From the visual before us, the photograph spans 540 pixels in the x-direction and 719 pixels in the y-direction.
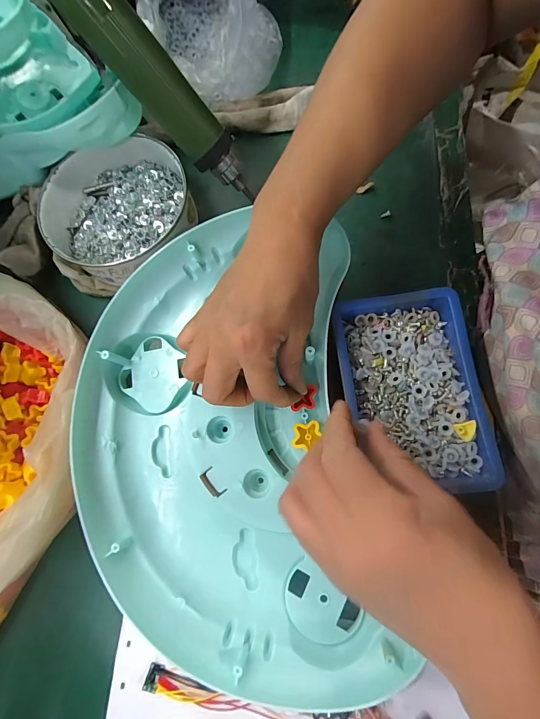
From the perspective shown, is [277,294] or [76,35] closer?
[277,294]

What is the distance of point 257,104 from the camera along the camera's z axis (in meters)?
0.364

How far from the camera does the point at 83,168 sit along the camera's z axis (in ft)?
1.095

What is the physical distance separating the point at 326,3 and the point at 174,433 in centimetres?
50.2

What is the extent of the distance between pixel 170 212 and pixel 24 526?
27.0cm

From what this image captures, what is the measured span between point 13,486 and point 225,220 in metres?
0.268

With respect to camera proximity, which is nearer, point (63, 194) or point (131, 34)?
point (131, 34)

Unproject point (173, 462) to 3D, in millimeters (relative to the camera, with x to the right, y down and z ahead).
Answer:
(-78, 83, 273)

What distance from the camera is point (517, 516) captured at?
0.870 ft

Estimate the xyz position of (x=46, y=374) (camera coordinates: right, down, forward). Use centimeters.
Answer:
(-20.7, 1.4, 31.4)

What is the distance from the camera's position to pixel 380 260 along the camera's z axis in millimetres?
326

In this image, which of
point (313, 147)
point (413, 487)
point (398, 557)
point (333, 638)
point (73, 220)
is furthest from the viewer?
point (73, 220)

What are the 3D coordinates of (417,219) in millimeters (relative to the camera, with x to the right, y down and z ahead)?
(144, -136, 329)

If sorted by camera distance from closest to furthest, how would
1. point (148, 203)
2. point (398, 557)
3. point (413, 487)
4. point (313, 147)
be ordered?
point (398, 557)
point (413, 487)
point (313, 147)
point (148, 203)

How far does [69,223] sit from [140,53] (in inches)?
6.56

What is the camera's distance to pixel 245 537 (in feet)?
0.830

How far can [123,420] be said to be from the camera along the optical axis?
27.7 cm

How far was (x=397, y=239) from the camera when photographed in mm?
328

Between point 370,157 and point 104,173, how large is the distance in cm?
27.4

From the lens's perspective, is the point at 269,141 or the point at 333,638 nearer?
the point at 333,638

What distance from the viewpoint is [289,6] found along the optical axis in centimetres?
39.1

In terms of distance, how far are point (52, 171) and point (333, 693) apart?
1.513ft

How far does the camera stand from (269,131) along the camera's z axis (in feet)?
1.195
